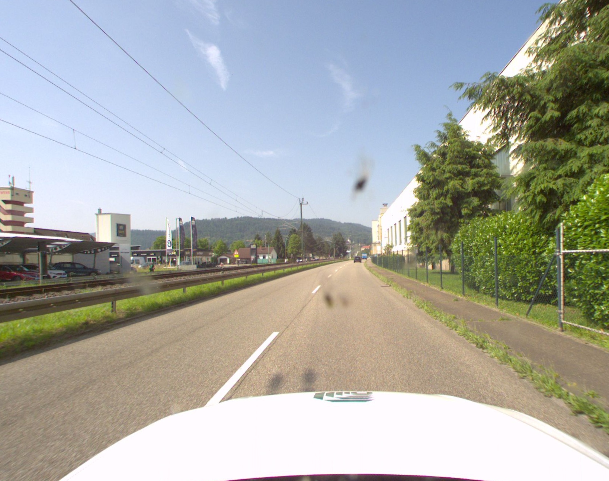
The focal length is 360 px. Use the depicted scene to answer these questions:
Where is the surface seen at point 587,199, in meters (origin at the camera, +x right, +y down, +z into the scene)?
(5.11, -0.73, 6.07)

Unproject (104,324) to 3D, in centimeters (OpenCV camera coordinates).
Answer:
(-428, 182, 821)

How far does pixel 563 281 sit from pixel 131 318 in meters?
9.82

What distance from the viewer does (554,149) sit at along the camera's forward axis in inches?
277

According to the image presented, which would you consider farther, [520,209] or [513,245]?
[513,245]

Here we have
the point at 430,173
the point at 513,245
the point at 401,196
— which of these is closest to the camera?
the point at 513,245

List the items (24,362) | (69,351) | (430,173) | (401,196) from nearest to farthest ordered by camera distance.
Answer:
(24,362) → (69,351) → (430,173) → (401,196)

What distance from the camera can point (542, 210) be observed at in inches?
281

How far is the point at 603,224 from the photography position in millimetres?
5644

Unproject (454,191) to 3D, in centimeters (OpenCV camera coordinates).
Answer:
(733, -232, 1704)

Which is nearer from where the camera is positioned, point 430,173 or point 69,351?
point 69,351

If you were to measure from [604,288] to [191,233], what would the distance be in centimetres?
6248

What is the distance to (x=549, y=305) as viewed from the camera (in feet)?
28.7

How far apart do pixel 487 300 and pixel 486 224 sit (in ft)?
7.98

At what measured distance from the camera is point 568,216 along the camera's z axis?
637 centimetres

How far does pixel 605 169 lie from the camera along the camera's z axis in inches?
248

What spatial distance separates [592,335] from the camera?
18.3ft

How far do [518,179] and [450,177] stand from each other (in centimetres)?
1076

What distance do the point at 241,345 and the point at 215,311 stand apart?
14.5 ft

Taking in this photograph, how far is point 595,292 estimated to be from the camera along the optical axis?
6061 millimetres

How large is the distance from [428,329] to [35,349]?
709 centimetres

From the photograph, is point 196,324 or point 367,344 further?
point 196,324

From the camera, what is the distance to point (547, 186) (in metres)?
6.79
